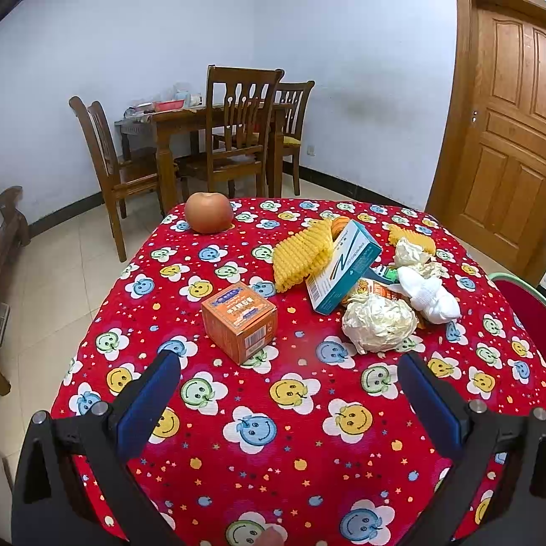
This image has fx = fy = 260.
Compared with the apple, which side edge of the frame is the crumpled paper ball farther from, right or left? left
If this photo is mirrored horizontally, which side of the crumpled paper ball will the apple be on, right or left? right
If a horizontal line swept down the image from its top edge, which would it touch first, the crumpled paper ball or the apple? the apple
